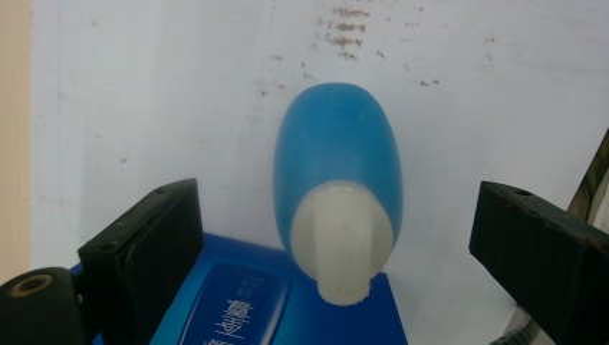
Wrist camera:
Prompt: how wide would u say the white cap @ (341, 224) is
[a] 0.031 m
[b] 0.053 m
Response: a

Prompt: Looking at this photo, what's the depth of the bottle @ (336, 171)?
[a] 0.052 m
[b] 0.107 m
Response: b

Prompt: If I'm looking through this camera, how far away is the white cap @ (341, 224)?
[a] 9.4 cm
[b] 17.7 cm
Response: a

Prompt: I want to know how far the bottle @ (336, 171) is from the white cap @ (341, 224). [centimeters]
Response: 2.1 cm

